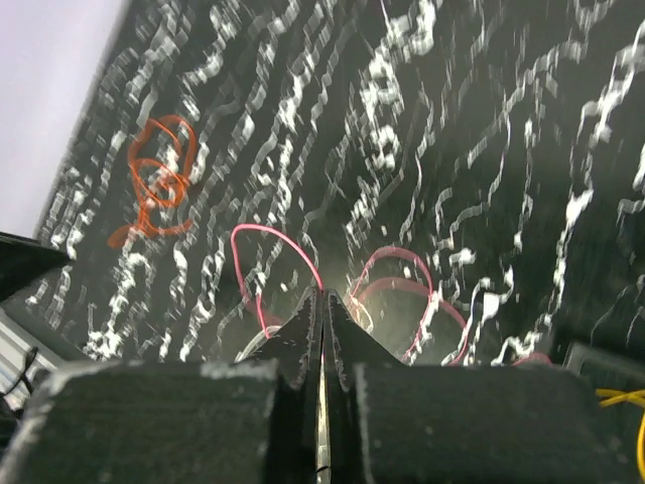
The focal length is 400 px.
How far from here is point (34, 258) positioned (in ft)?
1.129

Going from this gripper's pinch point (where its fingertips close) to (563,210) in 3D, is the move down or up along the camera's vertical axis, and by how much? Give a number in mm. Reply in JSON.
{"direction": "up", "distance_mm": 50}

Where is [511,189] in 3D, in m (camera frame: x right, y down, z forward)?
(0.168, -0.052, 0.356)

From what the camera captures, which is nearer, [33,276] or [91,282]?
[33,276]

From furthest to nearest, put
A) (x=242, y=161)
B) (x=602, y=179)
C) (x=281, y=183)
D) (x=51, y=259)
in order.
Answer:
(x=242, y=161) → (x=281, y=183) → (x=51, y=259) → (x=602, y=179)

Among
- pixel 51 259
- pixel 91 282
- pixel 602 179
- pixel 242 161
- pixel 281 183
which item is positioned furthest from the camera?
pixel 91 282

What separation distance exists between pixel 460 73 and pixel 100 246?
1.718 feet

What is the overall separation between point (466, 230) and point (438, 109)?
0.421 feet

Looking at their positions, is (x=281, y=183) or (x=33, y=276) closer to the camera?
(x=33, y=276)

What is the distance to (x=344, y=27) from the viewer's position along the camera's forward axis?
1.512 feet

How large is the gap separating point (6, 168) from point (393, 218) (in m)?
0.645

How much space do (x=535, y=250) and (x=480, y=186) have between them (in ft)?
0.250

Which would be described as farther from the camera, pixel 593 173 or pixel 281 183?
pixel 281 183

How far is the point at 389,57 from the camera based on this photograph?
43.0 cm

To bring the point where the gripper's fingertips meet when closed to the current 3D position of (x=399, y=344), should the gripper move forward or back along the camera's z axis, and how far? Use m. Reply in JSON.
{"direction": "forward", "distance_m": 0.223}

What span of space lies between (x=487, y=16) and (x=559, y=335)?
1.030 feet

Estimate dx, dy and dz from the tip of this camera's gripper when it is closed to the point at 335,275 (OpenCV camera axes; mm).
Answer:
(11, 11, 262)

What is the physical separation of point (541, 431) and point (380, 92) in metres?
0.438

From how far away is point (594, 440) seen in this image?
0.030 metres

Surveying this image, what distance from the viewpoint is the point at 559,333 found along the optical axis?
1.054 feet

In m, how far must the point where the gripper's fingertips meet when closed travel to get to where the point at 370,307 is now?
0.248

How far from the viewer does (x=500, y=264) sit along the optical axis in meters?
0.348

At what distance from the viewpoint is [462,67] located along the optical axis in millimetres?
395

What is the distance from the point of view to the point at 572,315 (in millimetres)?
320

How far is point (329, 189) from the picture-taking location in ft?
1.415

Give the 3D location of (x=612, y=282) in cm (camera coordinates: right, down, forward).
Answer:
(22.9, 2.9, 31.2)

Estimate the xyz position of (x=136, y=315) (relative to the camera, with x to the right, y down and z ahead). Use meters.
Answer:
(-0.250, 0.090, 0.516)
